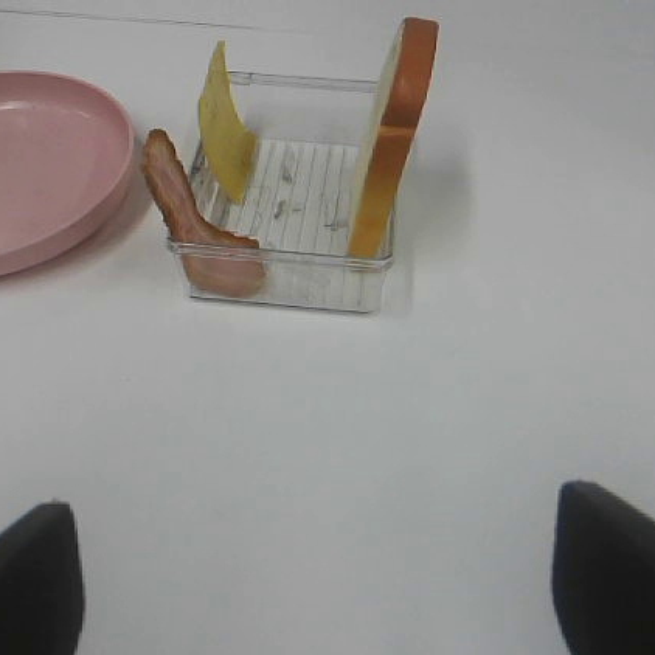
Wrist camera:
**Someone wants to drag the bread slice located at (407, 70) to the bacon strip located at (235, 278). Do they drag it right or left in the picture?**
left

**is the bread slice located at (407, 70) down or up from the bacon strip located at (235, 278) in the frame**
up

